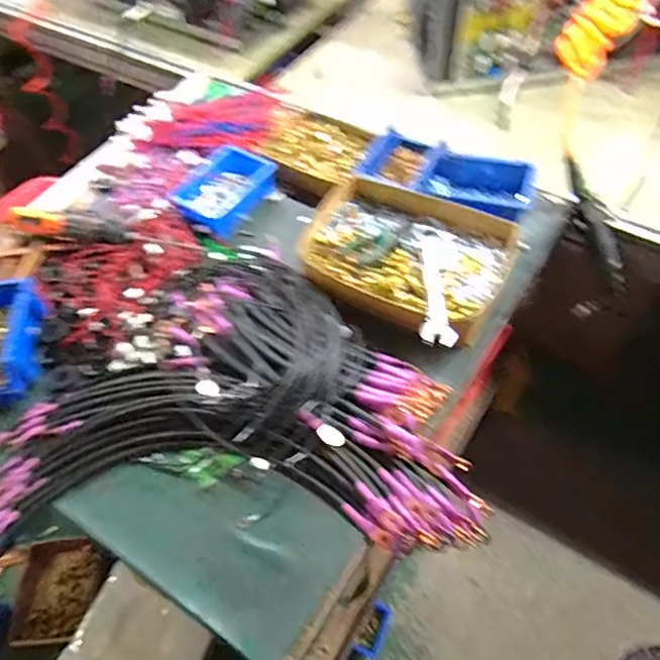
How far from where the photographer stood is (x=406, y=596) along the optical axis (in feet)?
4.14

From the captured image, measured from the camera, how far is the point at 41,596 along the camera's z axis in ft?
4.17

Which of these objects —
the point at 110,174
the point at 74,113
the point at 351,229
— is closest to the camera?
the point at 351,229

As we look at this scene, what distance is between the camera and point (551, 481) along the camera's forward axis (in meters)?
1.50

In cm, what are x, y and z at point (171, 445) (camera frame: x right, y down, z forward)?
(-19.1, 13.9, 67.7)

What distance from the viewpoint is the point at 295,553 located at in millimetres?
606

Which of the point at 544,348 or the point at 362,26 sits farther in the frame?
the point at 544,348

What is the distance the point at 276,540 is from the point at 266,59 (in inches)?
41.56

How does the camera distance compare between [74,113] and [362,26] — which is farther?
[74,113]

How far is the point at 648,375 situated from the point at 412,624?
870mm

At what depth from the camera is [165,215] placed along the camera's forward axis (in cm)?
87.4

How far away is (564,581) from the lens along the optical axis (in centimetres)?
128.0

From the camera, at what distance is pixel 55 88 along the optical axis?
4.893 feet

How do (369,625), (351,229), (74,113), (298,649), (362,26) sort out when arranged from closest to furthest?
(298,649), (351,229), (369,625), (362,26), (74,113)

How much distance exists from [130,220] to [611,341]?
1277 millimetres

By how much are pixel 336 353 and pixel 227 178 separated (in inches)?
15.54

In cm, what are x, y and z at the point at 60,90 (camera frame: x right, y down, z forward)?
(-72.1, -64.0, 150.4)

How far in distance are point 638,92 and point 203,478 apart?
1.04 m

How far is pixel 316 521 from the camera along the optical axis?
62.1cm

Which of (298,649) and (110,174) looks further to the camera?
(110,174)

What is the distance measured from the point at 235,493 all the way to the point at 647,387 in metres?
1.25

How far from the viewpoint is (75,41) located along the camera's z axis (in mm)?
1294

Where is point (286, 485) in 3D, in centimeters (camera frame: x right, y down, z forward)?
(-5.0, 17.8, 64.3)
